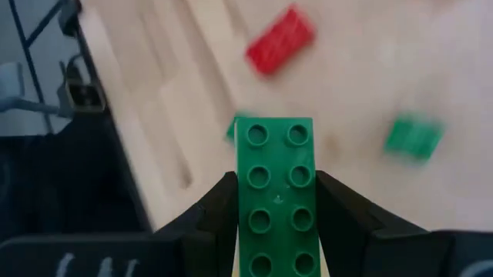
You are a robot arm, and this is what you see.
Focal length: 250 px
Pulled directly away from the camera, would the green studded plastic brick @ <280, 252> lead the way ahead of the red block @ <290, 34>? Answer in JSON.
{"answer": "no"}
In a camera coordinate system whose z axis points into the scene, would the green studded plastic brick @ <280, 252> sit at a higher z than the red block @ <290, 34>? Answer in JSON.
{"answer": "no"}
